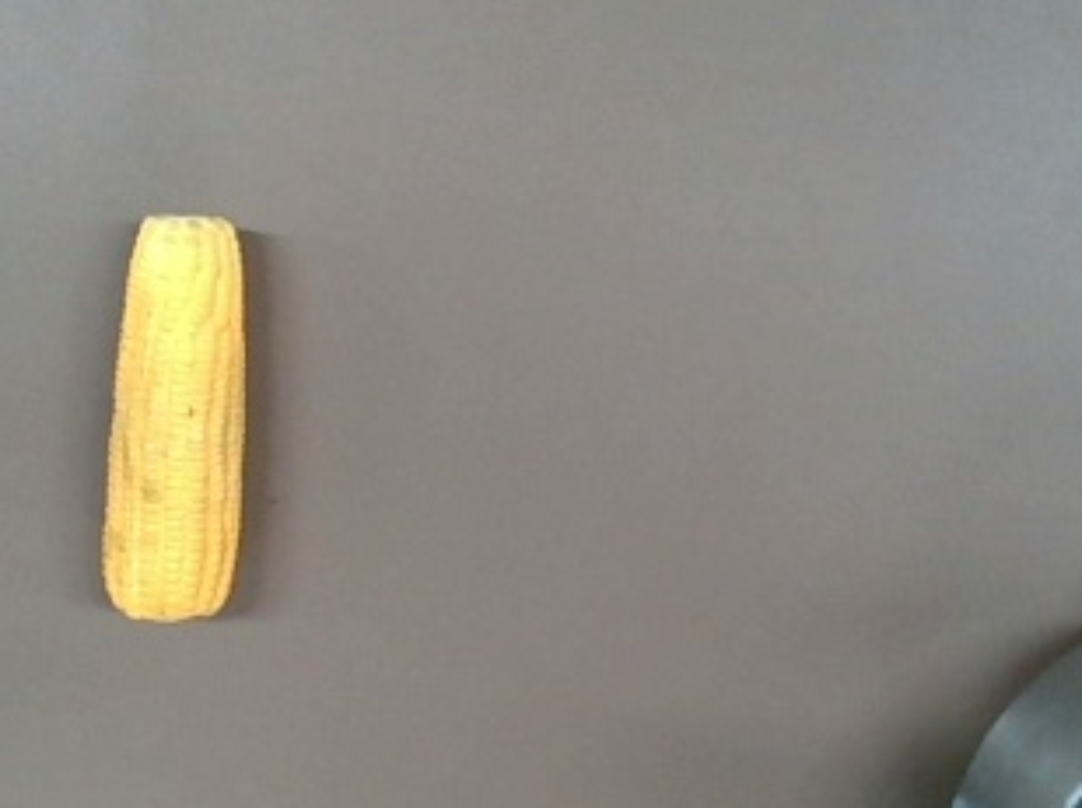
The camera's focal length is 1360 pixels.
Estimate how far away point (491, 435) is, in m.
0.543
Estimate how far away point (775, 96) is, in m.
0.516
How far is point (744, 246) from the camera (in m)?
0.527
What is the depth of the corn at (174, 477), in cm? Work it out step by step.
Real size ~ 15.2 cm
Edge pixels: (165, 621), (193, 217)
Size in the image = sqrt((193 - 165)**2 + (621 - 217)**2) = 405 px
Distance from the camera = focal length * real size / size in the image = 1360 * 15.2 / 405 = 51.0 cm
